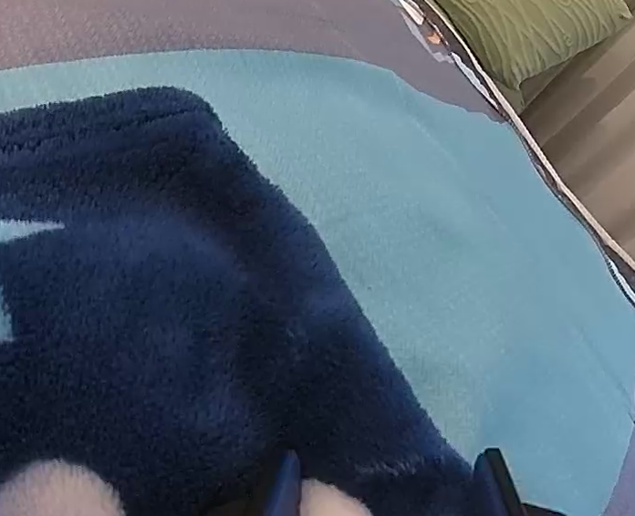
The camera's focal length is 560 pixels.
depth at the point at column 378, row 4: 48.1 cm
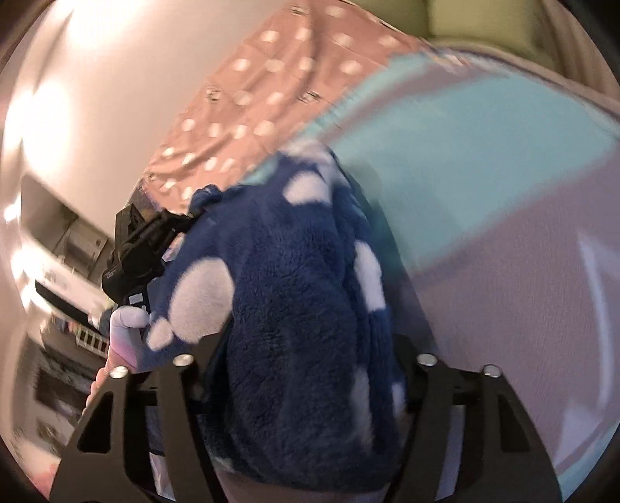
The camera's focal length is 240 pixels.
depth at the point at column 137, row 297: 21.1 cm
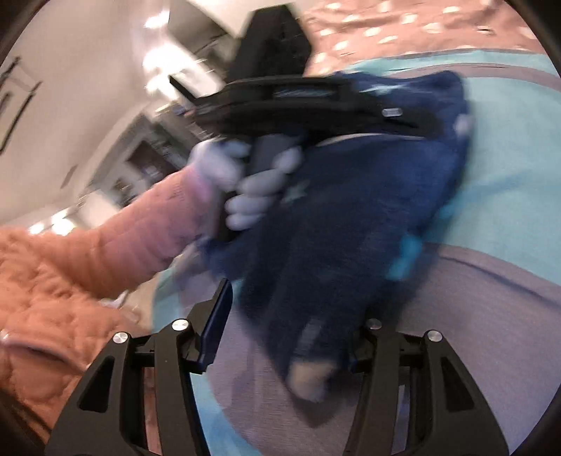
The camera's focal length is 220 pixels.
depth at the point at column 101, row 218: 387.4 cm
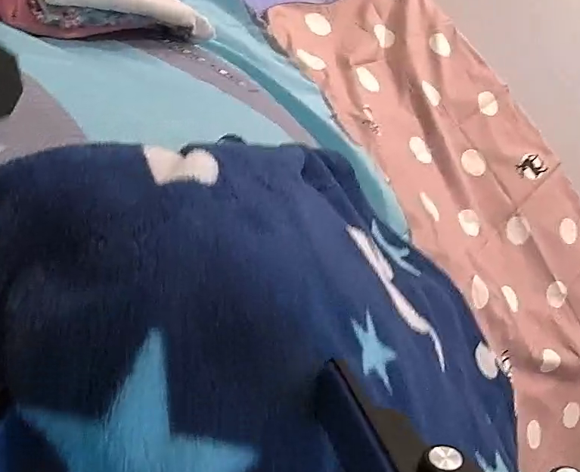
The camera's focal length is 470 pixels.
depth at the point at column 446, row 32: 117.8 cm
